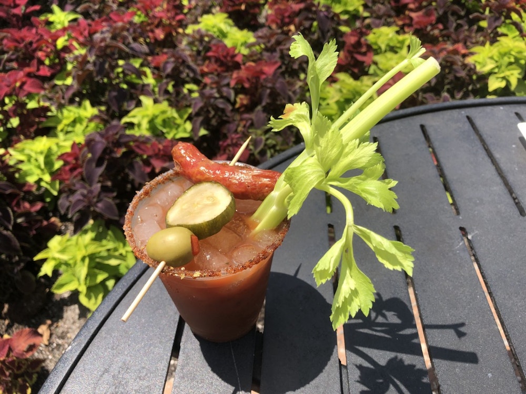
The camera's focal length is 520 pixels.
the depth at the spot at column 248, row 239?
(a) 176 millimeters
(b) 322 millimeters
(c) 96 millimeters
b
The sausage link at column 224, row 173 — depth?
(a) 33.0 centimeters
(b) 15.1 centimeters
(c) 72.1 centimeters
a
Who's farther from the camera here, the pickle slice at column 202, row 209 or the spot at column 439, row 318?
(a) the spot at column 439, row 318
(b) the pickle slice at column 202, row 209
a
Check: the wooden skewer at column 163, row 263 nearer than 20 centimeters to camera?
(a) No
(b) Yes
a
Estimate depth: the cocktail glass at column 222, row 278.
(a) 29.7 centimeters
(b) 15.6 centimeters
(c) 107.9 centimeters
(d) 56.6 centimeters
a
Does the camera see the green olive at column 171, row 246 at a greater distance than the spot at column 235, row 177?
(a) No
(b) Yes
a
